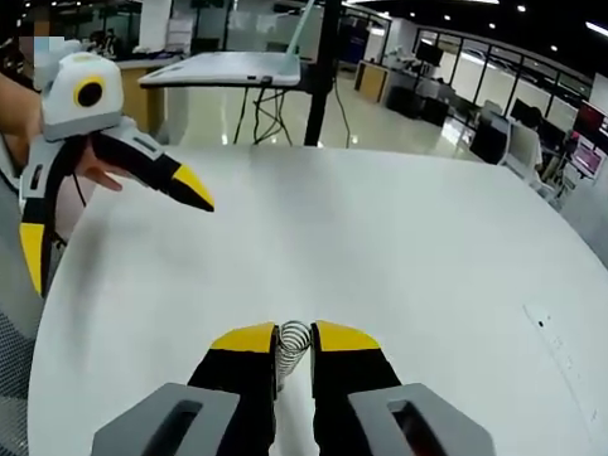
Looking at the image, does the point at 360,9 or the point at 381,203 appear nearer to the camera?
the point at 381,203

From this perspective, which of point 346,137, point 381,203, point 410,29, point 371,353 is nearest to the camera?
point 371,353

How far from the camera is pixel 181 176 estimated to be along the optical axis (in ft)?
0.690

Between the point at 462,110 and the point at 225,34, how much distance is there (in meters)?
5.112

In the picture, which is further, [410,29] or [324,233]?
[410,29]

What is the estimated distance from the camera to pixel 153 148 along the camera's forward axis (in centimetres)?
20.7

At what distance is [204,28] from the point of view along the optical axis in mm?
3992

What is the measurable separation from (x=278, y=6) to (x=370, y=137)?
368.5cm

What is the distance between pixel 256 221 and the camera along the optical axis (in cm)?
32.9

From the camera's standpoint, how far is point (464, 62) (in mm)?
4257

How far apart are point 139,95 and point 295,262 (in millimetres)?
1883

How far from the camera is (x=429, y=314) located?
26.0cm

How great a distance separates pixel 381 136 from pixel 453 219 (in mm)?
3095

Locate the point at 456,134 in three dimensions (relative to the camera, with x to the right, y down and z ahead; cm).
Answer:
(295.7, -172.9, 431.2)

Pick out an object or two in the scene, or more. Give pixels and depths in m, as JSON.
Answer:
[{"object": "spring", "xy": [295, 344], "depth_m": 0.117}]

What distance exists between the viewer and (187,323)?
206 mm

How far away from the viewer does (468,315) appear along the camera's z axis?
0.263 m

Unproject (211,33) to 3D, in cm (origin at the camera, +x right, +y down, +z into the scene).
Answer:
(-181.5, -390.3, 408.4)
